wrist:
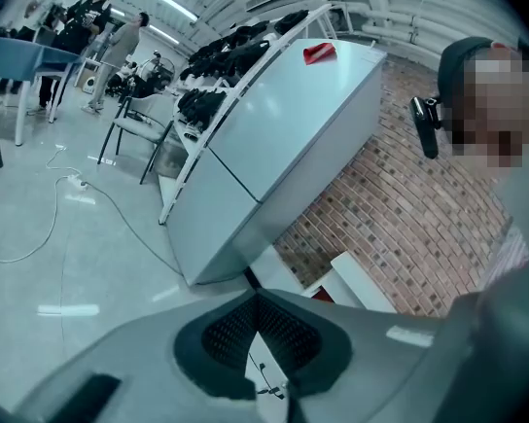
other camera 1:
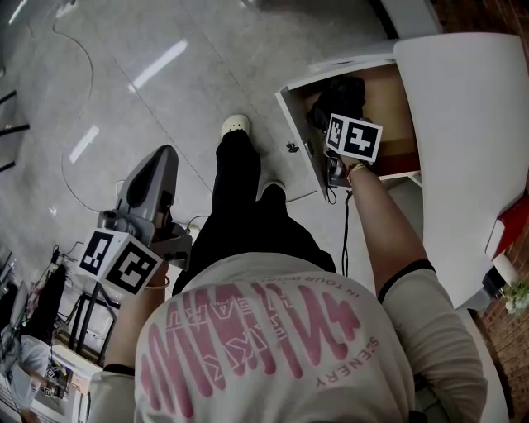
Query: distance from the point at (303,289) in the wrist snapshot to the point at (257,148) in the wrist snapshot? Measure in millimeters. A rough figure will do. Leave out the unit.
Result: 946
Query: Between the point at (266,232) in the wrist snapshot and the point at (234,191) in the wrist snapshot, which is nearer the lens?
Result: point at (234,191) in the wrist snapshot
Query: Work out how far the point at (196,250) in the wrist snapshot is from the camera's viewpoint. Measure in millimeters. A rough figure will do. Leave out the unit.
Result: 705
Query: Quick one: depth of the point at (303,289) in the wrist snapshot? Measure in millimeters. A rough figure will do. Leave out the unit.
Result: 955
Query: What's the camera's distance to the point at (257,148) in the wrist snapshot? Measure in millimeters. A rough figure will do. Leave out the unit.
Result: 578
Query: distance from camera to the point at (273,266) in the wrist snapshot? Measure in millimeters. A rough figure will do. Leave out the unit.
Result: 1082
